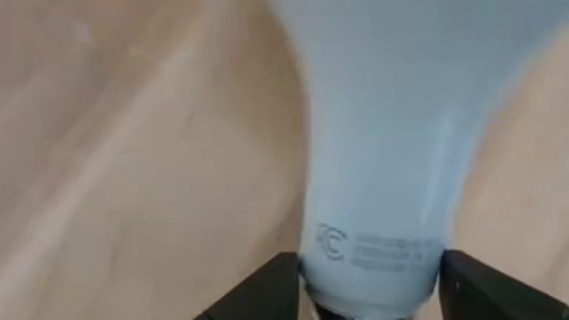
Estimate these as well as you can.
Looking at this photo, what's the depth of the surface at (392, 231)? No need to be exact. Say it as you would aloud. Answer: ninety-two millimetres
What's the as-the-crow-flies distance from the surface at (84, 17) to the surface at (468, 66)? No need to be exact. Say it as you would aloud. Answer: ninety-eight millimetres
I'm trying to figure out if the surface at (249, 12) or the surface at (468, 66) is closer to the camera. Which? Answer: the surface at (468, 66)
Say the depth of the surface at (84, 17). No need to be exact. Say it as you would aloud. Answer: one hundred thirty millimetres
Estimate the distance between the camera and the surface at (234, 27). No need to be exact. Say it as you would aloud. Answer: one hundred thirty-four millimetres
